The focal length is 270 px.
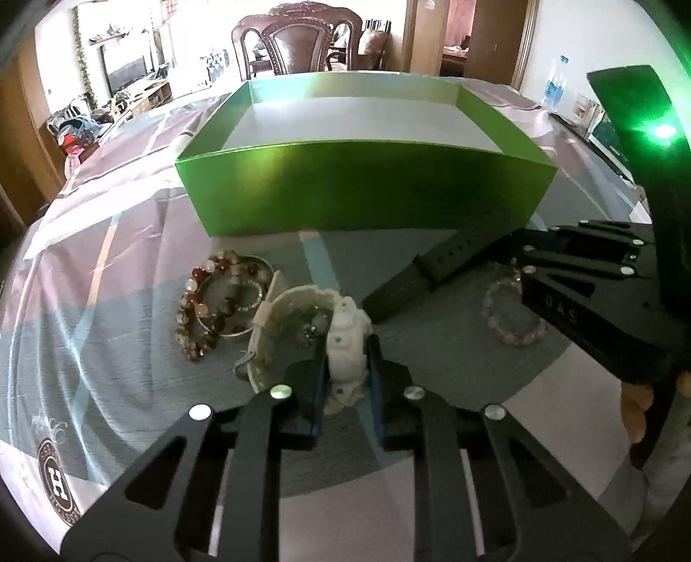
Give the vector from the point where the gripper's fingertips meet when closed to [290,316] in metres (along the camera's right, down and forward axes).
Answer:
(-0.030, -0.012, 0.011)

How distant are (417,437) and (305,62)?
3.333 feet

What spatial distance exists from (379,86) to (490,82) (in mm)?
2975

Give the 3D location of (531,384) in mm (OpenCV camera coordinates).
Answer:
(117, 69, 126)

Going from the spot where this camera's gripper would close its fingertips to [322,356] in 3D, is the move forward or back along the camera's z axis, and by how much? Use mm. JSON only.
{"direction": "back", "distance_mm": 31}

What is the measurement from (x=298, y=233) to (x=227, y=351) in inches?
3.85

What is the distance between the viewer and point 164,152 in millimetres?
283

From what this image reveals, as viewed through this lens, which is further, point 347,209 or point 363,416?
point 347,209

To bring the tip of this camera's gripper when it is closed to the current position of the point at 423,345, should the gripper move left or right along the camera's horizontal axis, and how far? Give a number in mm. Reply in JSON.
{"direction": "right", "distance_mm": 45}

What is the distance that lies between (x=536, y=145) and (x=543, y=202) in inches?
4.01

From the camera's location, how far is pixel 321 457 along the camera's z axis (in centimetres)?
10.9

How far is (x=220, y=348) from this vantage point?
14.0 cm

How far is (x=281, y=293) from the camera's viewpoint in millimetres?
131

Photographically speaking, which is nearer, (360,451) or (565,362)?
(360,451)

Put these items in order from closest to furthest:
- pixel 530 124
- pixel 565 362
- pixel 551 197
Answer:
pixel 565 362 < pixel 551 197 < pixel 530 124

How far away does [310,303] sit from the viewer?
13.7cm

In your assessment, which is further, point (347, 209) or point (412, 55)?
point (412, 55)

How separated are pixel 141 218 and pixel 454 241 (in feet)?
0.92

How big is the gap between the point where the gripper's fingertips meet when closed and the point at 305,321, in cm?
3.0

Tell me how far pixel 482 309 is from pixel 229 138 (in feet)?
0.86

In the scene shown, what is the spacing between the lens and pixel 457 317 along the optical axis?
0.16 m

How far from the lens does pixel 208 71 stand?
2.93 m

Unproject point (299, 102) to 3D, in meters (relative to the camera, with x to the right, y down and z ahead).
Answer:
(-0.058, -0.212, 0.275)

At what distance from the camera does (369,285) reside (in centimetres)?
16.8

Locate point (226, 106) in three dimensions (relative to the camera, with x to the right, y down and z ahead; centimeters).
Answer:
(-11.4, -16.0, 19.8)

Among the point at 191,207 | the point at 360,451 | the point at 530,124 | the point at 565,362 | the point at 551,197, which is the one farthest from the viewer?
the point at 530,124

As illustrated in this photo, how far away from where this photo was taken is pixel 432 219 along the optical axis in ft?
0.62
